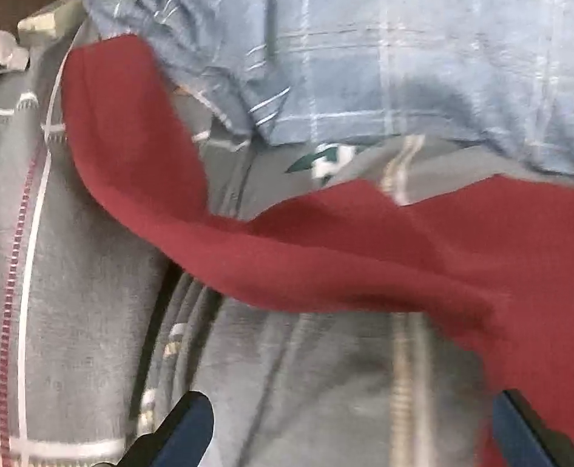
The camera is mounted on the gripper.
[request] How far does the surface at <364, 82> lie from the point of view of this shot?
a) 128 mm
b) 205 mm
c) 328 mm
[reply] c
[request] What is the depth value of the surface at <422, 242>?
a) 41 mm
b) 19 mm
c) 90 mm
d) 197 mm
[reply] d
[request] Of the surface at <548, 349> and the surface at <182, 129>, which is a longer way from the camera?
a) the surface at <548, 349>
b) the surface at <182, 129>
[reply] b
[request] Estimate the camera's range to the surface at <405, 272>.
a) 238 mm
b) 157 mm
[reply] b
[request] Please tell me the depth of the surface at <442, 308> as seen from the camera.
a) 150 mm
b) 344 mm
c) 99 mm
d) 227 mm
[reply] a
[request] what depth is the surface at <243, 302> at
a) 91 mm
b) 43 mm
c) 394 mm
d) 189 mm
[reply] d
